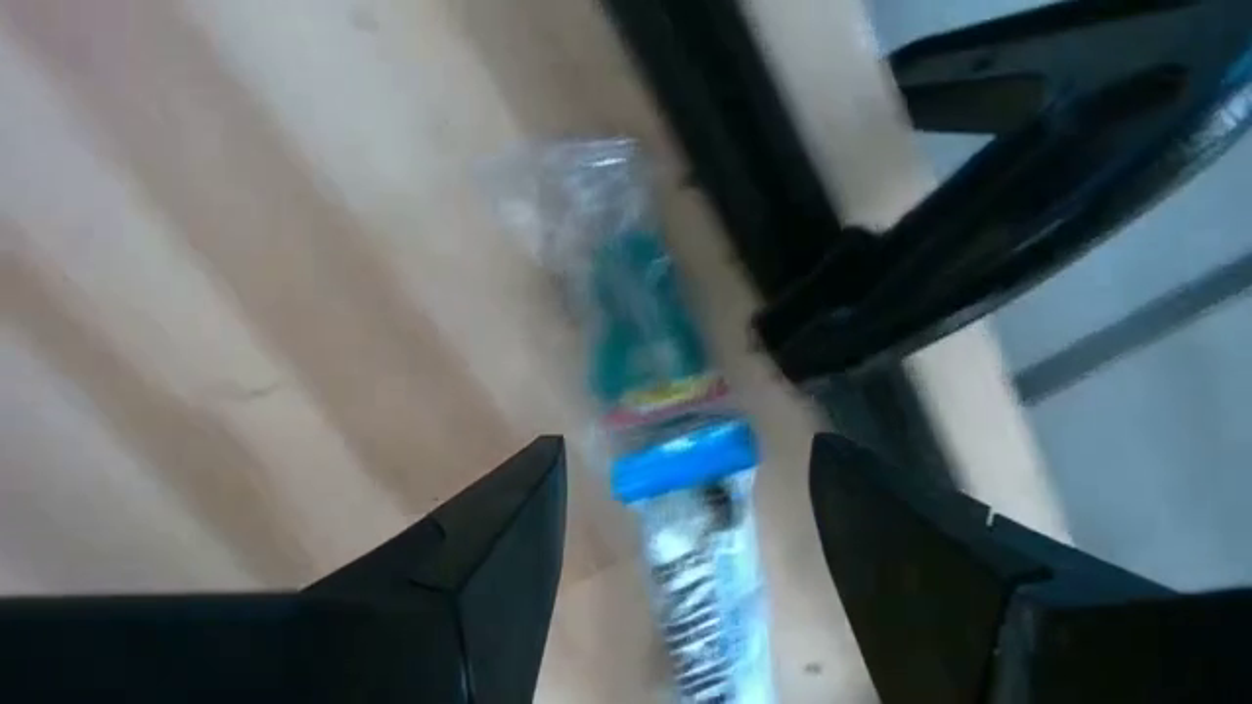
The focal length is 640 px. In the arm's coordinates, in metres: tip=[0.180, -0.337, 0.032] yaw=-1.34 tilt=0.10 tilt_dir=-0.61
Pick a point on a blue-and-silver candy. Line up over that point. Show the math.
Blue-and-silver candy: pixel (666, 460)
Where the gripper would land: (677, 397)
Offset right in the image ≈ -0.003 m
Offset up in the image ≈ -0.013 m
Image right, in the arm's axes = (cos(yaw), sin(yaw)) = (cos(-1.34), sin(-1.34)) = (0.229, -0.973)
Image up, in the arm's axes = (-sin(yaw), cos(yaw)) = (0.973, 0.229)
Move = offset right × image right + offset up × image up = -0.003 × (0.229, -0.973) + (-0.013) × (0.973, 0.229) = (-0.013, 0.000) m
New position = tip + move = (0.180, -0.337) + (-0.013, 0.000) = (0.167, -0.337) m
Distance to move = √((-0.013)² + 0.000²) = 0.013 m
Lined up to begin with (within 0.02 m)? 0.013 < 0.02, so yes
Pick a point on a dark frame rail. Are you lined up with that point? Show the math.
Dark frame rail: pixel (785, 216)
Where the gripper would land: (677, 397)
Offset right in the image ≈ 0.019 m
Offset up in the image ≈ 0.040 m
Image right, in the arm's axes = (cos(yaw), sin(yaw)) = (cos(-1.34), sin(-1.34)) = (0.229, -0.973)
Image up, in the arm's axes = (-sin(yaw), cos(yaw)) = (0.973, 0.229)
Move = offset right × image right + offset up × image up = 0.019 × (0.229, -0.973) + 0.040 × (0.973, 0.229) = (0.043, -0.009) m
New position = tip + move = (0.180, -0.337) + (0.043, -0.009) = (0.223, -0.346) m
Distance to move = √(0.043² + (-0.009)²) = 0.044 m
Lined up (within 0.02 m)? 0.044 ≥ 0.02, so no
